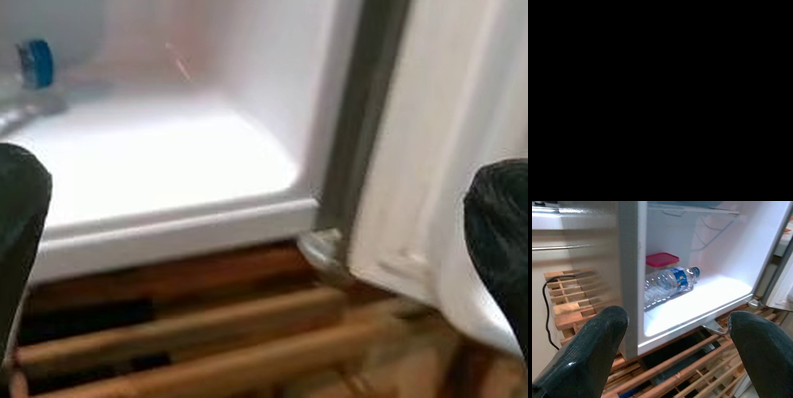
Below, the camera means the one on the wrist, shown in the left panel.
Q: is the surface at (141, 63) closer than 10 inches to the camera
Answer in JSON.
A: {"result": false}
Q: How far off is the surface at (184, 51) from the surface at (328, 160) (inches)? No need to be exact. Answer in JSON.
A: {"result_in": 6}
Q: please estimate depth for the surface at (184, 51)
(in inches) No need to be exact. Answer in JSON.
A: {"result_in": 18}
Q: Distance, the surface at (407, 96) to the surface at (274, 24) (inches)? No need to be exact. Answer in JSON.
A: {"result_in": 4}
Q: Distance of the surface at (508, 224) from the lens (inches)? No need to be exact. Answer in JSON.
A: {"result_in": 4}
